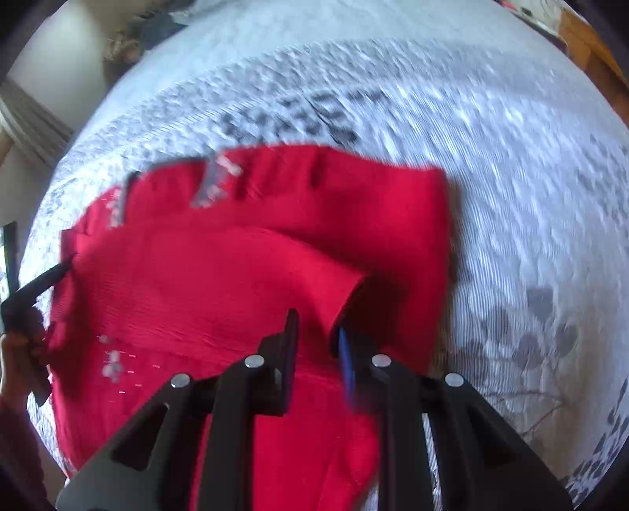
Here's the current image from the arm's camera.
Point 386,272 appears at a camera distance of 0.126 metres.
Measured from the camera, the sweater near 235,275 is 0.150 metres away.
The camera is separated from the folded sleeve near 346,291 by 0.108 metres.
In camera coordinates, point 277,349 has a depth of 0.087 metres.
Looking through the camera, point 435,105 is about 0.174 metres away.
